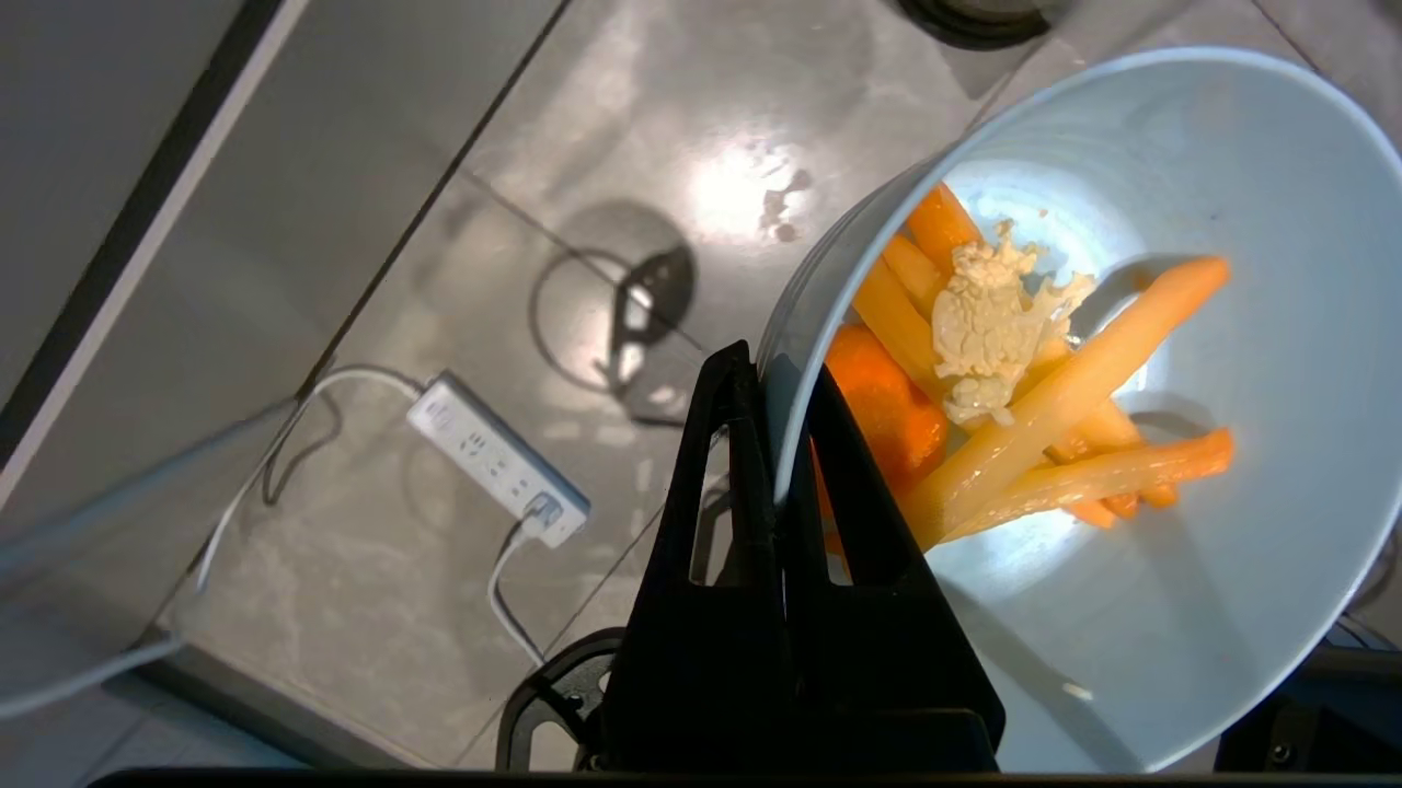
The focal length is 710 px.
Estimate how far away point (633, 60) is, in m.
0.66
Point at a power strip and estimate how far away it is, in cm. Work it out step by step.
Pixel: (455, 419)
Edge pixels: (425, 393), (577, 530)
Size in pixels = √((577 − 425)² + (530 − 393)²) = 205 px
Real size ≈ 20.8 cm
Depth = focal length × real size / size in pixels = 710 × 20.8 / 205 = 72.0 cm
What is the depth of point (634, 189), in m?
0.69
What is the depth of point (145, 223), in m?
0.27
